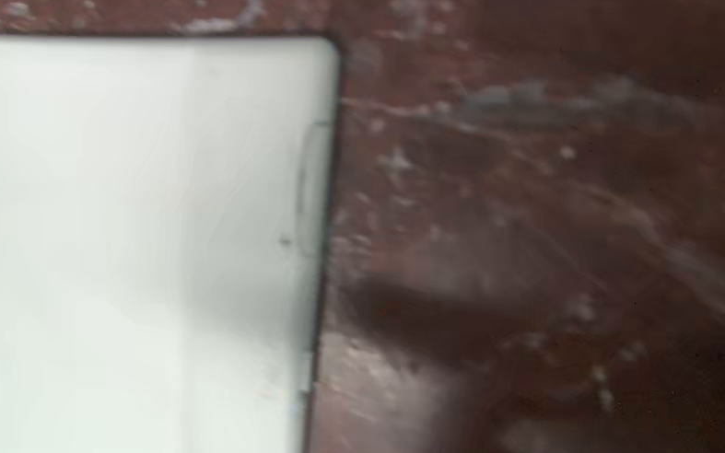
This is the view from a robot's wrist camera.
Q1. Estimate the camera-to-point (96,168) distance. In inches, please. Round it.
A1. 5 inches

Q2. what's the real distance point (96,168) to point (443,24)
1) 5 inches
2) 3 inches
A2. 2) 3 inches

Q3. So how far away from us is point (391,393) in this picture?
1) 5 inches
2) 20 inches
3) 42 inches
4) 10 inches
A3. 1) 5 inches

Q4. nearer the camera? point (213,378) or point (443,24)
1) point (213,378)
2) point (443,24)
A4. 2) point (443,24)

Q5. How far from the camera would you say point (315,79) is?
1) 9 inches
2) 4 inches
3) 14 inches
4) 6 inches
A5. 2) 4 inches

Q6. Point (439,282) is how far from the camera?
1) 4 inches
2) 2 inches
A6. 1) 4 inches

